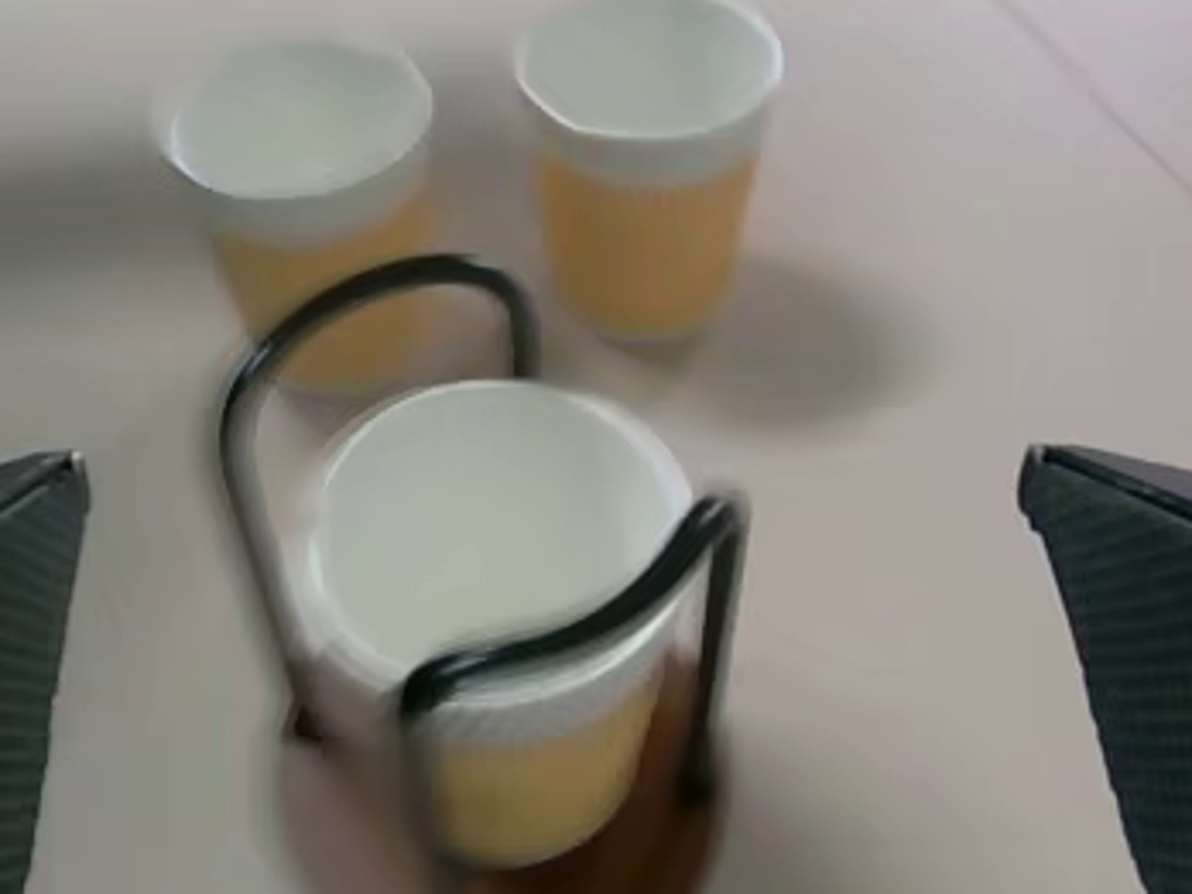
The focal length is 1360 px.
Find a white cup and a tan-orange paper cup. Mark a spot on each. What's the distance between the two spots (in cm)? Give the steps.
White cup: pixel (481, 508), depth ~ 24.4 cm
Tan-orange paper cup: pixel (649, 80), depth ~ 37.0 cm
Difference in the image plane ~ 11.5 cm
Depth difference = 37.0 - 24.4 = 12.6 cm
Straight-line distance = sqrt(difference in the image plane**2 + depth difference**2) = sqrt(11.5**2 + 12.6**2) = 17.1 cm
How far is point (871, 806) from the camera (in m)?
0.30
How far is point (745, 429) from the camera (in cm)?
37.6
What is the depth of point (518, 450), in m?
0.25
